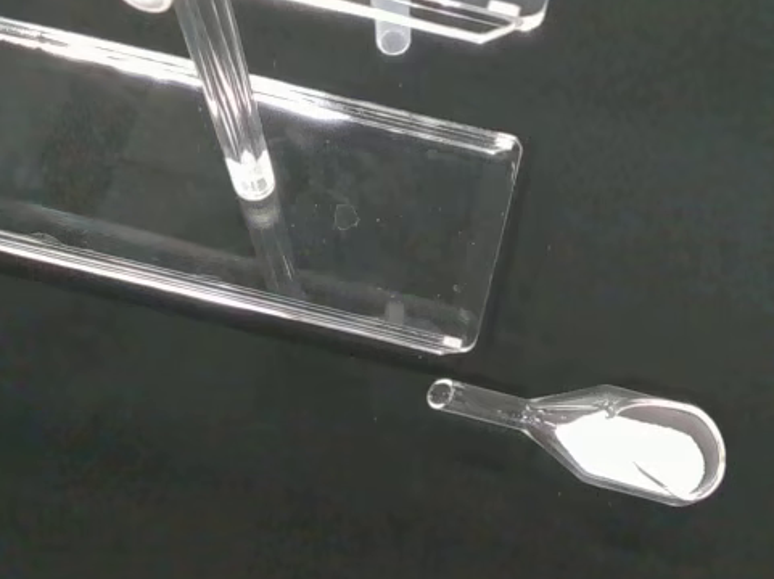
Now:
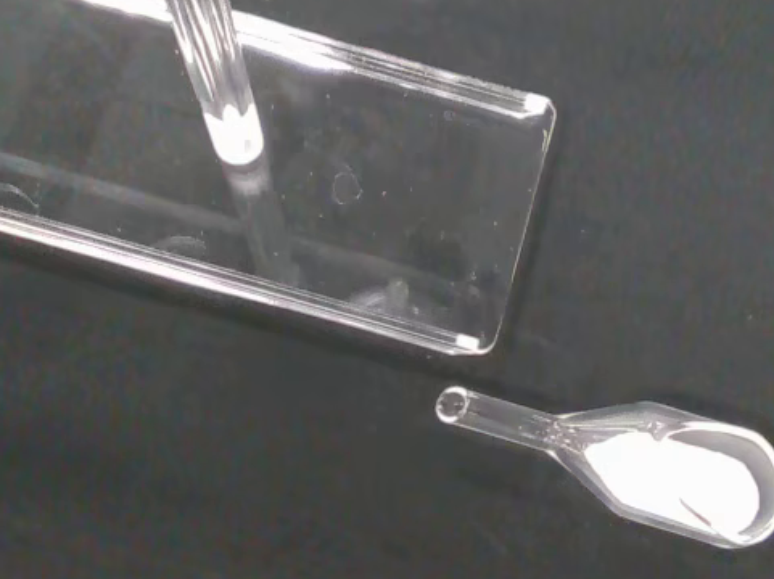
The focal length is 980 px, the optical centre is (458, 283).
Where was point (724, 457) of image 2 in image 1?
[674, 431]
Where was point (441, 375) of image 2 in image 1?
[433, 371]
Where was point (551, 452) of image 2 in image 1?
[525, 431]
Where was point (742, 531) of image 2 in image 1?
[692, 491]
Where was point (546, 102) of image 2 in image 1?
[513, 139]
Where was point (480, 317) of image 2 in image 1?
[463, 321]
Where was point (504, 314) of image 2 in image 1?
[483, 318]
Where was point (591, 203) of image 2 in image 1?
[554, 222]
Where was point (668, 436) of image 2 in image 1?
[621, 412]
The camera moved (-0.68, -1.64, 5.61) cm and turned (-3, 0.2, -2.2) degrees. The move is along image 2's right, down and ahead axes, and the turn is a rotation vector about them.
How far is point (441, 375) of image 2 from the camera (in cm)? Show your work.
In image 1: (433, 371)
Lens distortion: small
With the camera's turn undone = (433, 371) rotated by (3, -0.2, 2.2) degrees = (427, 318)
Shift in y = 318 - 375 = -57 px
Pixels from centre = 318 - 283 = 35 px
Depth = (focal length * move down - pixels from centre * move ahead) / shift = (980 * (-1.64) - 35 * 5.61) / (-57) = (-1607.2 - 196.35) / (-57) = -1803.55 / (-57) = 31.6 cm
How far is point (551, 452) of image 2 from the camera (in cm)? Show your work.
In image 1: (525, 431)
Lens distortion: small
With the camera's turn undone = (525, 431) rotated by (3, -0.2, 2.2) degrees = (516, 381)
Shift in y = 381 - 452 = -71 px
Pixels from centre = 381 - 283 = 98 px
Depth = (focal length * move down - pixels from centre * move ahead) / shift = (980 * (-1.64) - 98 * 5.61) / (-71) = (-1607.2 - 549.78) / (-71) = -2156.98 / (-71) = 30.4 cm
